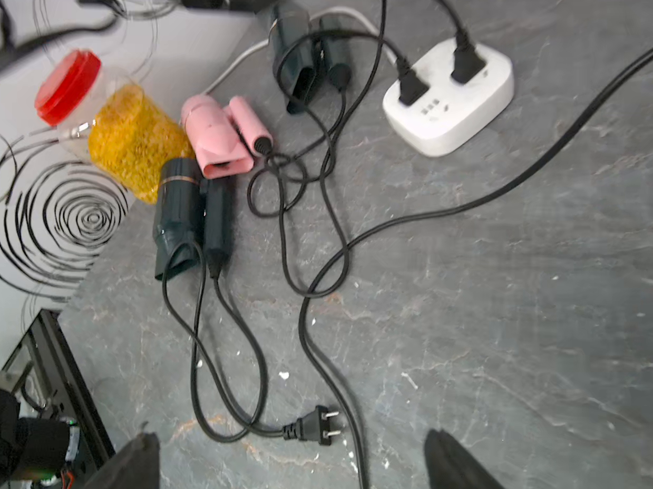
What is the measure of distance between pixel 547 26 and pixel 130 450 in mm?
452

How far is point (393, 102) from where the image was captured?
14.74 inches

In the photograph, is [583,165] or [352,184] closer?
[583,165]

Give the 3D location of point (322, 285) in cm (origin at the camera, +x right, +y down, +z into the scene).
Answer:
(-0.6, 3.8, 35.4)

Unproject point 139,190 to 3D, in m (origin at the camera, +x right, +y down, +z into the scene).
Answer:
(-0.299, -0.079, 0.536)

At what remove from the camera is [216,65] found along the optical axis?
73.8cm

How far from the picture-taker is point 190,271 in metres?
0.459

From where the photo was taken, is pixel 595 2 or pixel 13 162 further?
pixel 13 162

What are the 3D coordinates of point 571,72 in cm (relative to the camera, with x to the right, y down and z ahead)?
(21.0, -13.9, 33.0)

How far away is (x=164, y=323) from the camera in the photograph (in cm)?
44.1

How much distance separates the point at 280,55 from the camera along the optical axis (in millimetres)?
477

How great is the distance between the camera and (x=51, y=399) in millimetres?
467

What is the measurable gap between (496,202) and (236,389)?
28.9cm

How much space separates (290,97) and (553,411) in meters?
0.409

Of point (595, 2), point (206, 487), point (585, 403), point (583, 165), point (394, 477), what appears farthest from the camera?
point (595, 2)

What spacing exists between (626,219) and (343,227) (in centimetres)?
21.7

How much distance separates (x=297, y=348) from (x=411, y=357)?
10.8 cm

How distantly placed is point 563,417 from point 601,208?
13.9 centimetres

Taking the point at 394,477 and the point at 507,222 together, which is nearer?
the point at 394,477

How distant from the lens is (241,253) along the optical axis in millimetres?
429

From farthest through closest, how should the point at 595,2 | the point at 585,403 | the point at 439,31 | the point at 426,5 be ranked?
the point at 426,5 > the point at 439,31 > the point at 595,2 > the point at 585,403

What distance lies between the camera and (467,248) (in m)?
0.303

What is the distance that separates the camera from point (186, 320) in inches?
16.67
